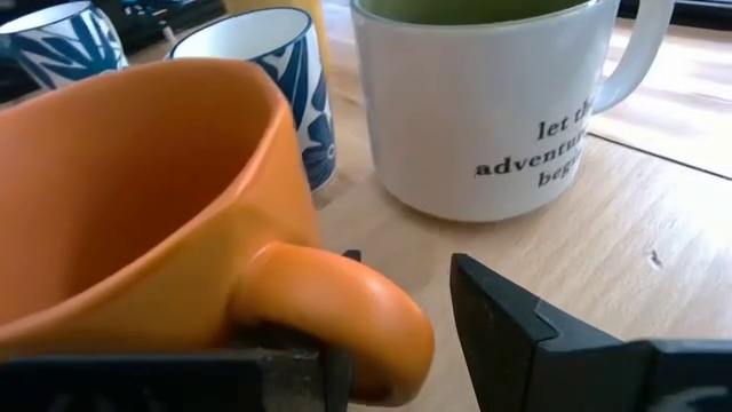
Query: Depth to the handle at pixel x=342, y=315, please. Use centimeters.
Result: 5.8cm
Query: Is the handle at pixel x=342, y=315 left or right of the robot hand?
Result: left
